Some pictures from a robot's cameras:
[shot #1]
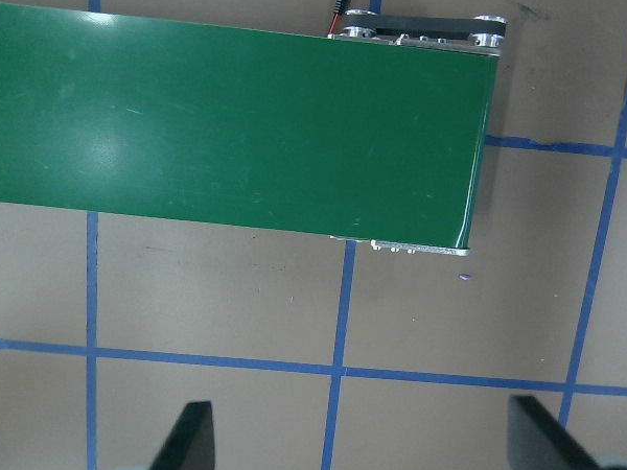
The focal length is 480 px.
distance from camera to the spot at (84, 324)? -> 0.478 meters.
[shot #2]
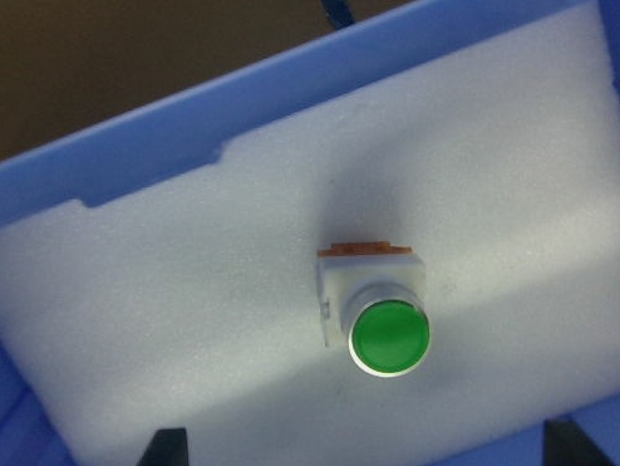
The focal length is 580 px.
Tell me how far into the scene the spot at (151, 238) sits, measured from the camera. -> 0.252 meters.
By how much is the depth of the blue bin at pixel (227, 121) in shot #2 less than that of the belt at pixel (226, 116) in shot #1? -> 0.255 meters.
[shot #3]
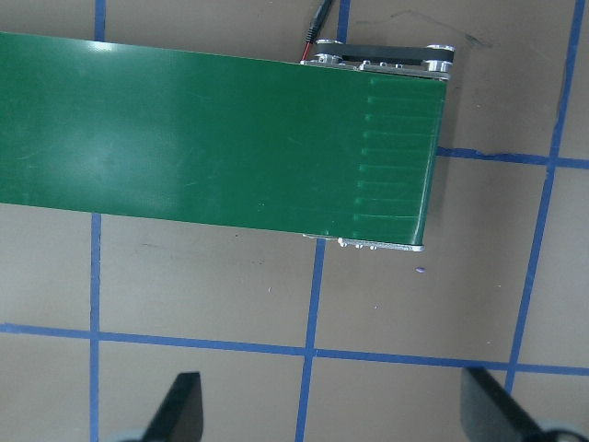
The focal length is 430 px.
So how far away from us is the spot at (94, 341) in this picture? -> 0.483 meters.
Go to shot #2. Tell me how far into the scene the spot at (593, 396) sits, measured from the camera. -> 0.287 meters.
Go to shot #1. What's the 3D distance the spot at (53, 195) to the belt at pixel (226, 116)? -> 0.151 meters.
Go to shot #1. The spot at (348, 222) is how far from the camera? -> 0.385 meters.
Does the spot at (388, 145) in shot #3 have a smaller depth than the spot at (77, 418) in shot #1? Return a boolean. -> True
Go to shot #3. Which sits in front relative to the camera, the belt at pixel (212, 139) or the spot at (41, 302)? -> The belt at pixel (212, 139).
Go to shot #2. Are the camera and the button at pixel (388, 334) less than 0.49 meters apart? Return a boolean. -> True
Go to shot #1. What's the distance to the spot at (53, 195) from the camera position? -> 0.383 meters.
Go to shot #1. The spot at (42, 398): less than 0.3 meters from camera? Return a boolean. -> False
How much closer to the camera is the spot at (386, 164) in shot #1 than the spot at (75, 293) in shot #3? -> 0.097 meters.
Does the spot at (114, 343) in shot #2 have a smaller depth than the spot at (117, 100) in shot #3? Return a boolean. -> True
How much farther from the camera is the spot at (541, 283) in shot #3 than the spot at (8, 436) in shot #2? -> 0.233 meters.
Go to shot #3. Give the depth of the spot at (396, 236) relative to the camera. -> 0.395 meters.
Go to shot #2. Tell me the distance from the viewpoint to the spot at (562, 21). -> 0.237 meters.
